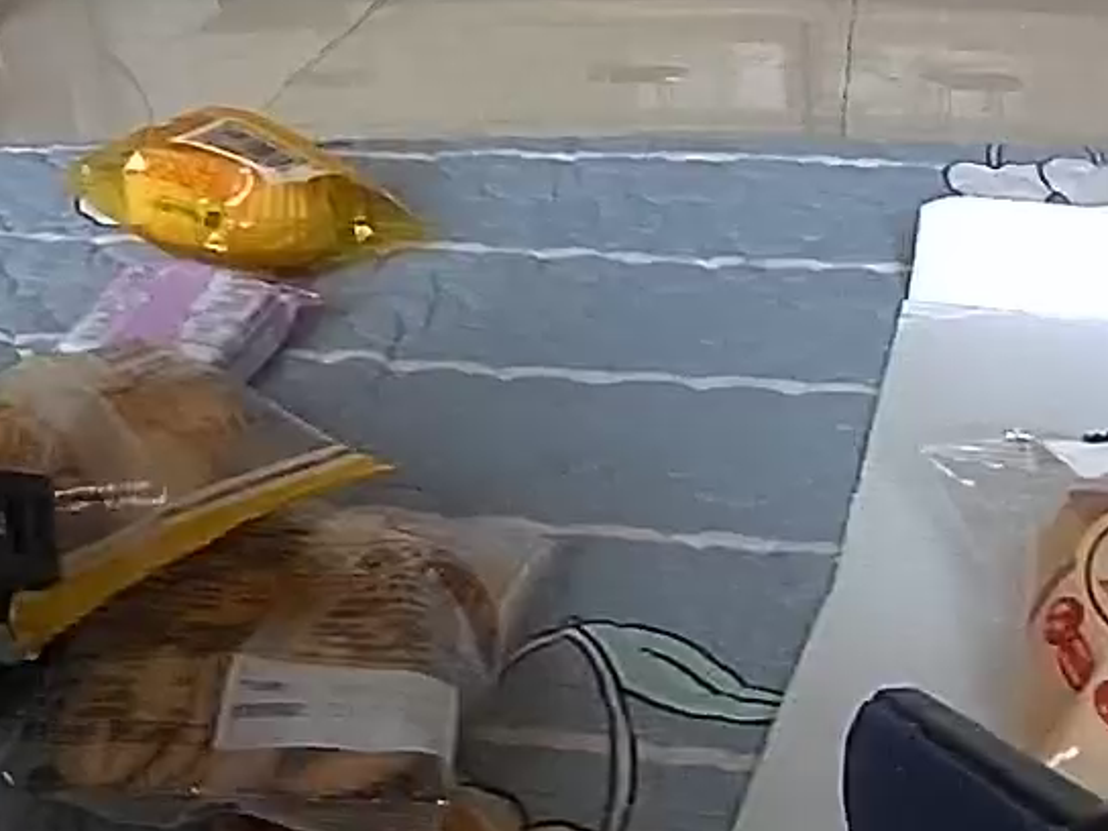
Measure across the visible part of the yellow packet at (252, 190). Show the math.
True size ≈ 10.9 cm
Endpoints: (86, 154), (420, 227)
Apparent size = √((420 - 86)² + (227 - 154)²) = 342 px
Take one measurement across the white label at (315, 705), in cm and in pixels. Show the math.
True size ≈ 3.8 cm
Endpoints: (222, 701), (456, 712)
Apparent size = √((456 - 222)² + (712 - 701)²) = 234 px
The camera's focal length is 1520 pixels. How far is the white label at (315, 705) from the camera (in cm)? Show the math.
Distance from the camera = focal length × true size / apparent size = 1520 × 3.8 / 234 = 24.7 cm
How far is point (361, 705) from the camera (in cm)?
23.5
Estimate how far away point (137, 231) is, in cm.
46.2
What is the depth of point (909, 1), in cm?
211.0
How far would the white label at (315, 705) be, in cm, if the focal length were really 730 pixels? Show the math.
Distance from the camera = focal length × true size / apparent size = 730 × 3.8 / 234 = 11.9 cm
